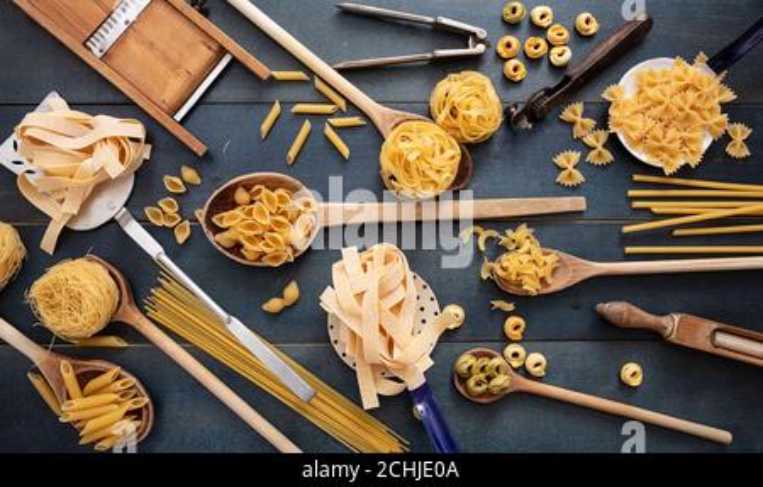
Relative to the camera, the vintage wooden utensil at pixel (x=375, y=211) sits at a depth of 0.971 m.
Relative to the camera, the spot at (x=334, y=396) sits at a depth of 0.966 m.
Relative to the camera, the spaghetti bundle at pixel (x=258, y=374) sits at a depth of 0.962 m.
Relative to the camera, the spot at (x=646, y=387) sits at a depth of 0.985 m.
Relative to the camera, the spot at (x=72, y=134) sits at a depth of 0.944 m.
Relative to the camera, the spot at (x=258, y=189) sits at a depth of 0.957 m.
